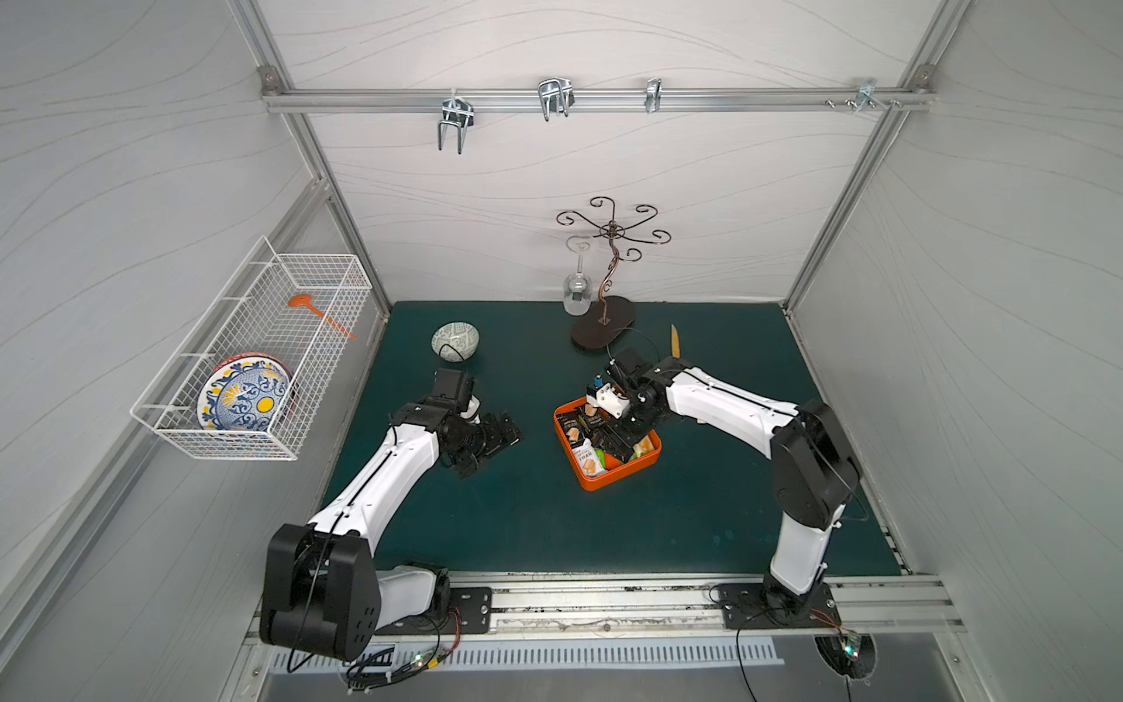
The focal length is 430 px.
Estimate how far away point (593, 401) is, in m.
0.844
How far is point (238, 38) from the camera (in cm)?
73.4
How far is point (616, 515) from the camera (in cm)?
87.0
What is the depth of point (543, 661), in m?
0.706
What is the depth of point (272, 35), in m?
0.764
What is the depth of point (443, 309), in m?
1.252
